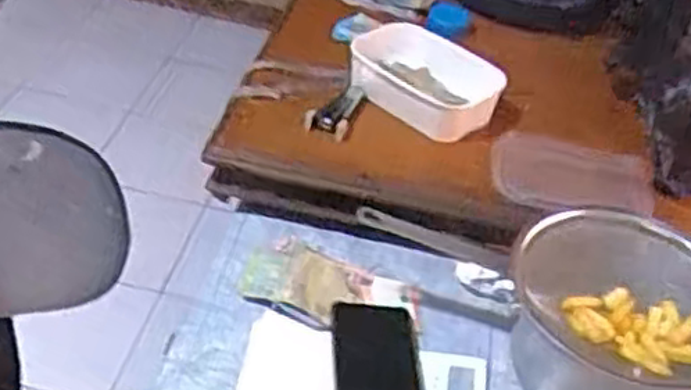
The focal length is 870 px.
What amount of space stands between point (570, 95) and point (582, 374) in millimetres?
409

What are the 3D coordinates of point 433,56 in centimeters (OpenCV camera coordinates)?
(10.0, -15.8, 98.7)

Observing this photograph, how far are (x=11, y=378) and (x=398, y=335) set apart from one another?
0.715 m

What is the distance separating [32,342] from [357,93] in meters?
0.941

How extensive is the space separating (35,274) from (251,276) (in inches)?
14.05

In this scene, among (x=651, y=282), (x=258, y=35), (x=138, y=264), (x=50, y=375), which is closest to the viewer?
(x=651, y=282)

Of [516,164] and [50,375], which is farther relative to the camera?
[50,375]

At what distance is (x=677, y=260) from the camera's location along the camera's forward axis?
0.781 metres

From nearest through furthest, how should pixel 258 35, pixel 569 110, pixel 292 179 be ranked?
1. pixel 292 179
2. pixel 569 110
3. pixel 258 35

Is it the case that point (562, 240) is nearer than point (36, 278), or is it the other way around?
point (562, 240)

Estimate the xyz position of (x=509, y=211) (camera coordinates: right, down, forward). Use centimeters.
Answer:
(16.0, 1.6, 84.4)

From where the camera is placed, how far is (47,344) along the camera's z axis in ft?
5.247

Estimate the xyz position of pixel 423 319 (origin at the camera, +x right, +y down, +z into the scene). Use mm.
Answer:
(76, 121, 845)

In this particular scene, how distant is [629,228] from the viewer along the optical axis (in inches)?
31.39

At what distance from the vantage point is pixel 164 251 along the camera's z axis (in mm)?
1899

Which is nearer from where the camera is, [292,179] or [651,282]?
[651,282]

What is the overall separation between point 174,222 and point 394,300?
119.1 cm

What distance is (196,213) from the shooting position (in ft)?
6.429

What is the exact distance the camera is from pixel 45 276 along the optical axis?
105.1cm

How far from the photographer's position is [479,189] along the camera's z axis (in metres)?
0.866

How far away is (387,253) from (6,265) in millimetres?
463

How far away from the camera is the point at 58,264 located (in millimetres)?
1051

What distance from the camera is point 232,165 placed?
0.881 m
